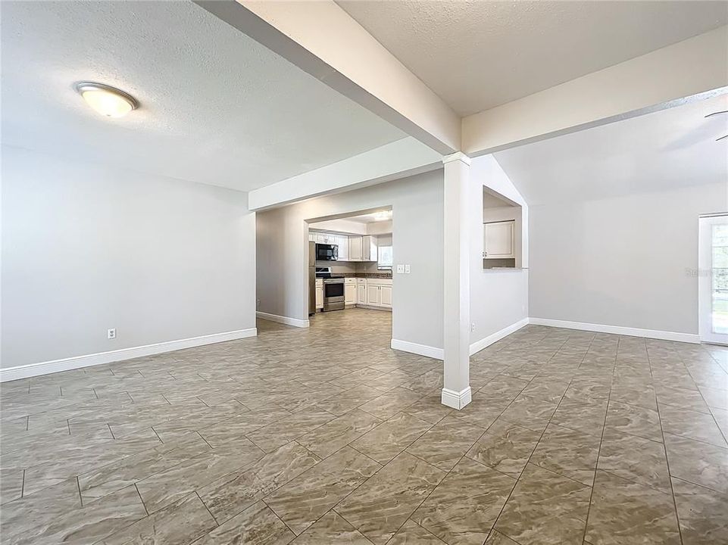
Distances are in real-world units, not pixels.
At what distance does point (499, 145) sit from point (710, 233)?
4490mm

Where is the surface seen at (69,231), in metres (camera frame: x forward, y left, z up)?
(3.56, 3.45, 0.48)

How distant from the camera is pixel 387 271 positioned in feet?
28.2

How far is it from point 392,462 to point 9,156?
4766 mm

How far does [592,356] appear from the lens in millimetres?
3982

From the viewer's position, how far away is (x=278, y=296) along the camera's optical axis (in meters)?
6.51

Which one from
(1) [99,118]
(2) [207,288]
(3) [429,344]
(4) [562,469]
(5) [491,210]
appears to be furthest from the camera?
(5) [491,210]

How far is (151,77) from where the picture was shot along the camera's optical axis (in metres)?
2.07

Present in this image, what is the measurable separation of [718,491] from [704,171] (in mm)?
4626

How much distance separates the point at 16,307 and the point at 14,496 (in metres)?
2.63

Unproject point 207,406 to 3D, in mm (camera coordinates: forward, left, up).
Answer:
(2611, 1347, -1148)

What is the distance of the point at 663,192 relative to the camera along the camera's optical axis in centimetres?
473

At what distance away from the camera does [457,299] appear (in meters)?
2.57

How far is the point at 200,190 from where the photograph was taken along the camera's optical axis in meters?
4.66

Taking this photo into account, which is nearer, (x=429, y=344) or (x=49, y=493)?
(x=49, y=493)

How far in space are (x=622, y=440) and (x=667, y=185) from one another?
457 centimetres

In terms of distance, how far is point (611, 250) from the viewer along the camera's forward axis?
17.1ft

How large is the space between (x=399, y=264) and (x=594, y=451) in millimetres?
2863

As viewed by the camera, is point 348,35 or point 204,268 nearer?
point 348,35

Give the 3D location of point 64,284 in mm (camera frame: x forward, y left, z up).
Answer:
(3531, 3475, -145)

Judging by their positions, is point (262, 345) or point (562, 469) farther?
point (262, 345)

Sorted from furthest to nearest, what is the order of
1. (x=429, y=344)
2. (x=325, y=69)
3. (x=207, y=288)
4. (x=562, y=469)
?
1. (x=207, y=288)
2. (x=429, y=344)
3. (x=562, y=469)
4. (x=325, y=69)

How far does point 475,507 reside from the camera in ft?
4.91
